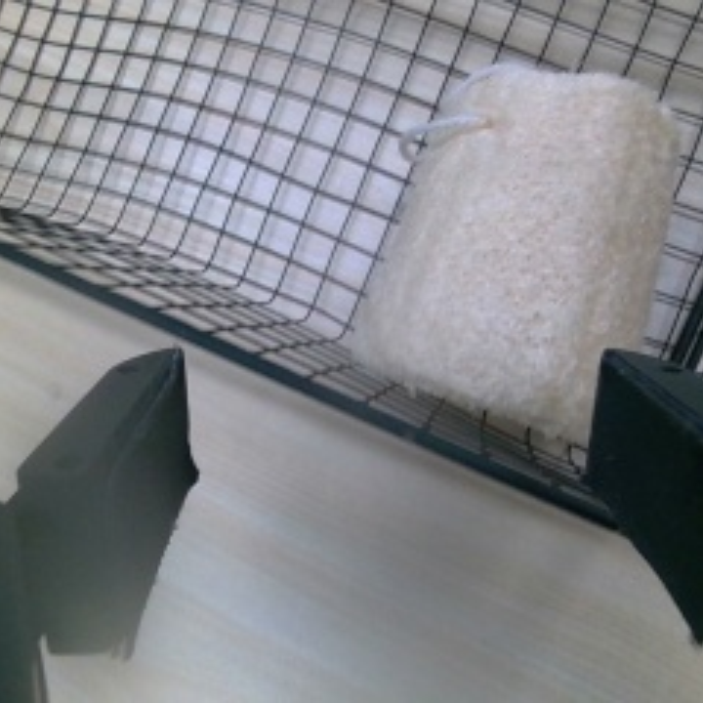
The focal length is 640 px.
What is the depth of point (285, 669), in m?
0.21
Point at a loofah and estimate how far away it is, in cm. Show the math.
Location: (534, 250)
Opposite edges: (472, 410), (573, 73)
Size in the image = sqrt((573 - 472)**2 + (410 - 73)**2) = 352 px
Physical size ~ 7.8 cm
Distance = focal length * physical size / size in the image = 640 * 7.8 / 352 = 14.2 cm
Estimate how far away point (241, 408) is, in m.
0.21
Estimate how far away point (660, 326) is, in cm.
18.5
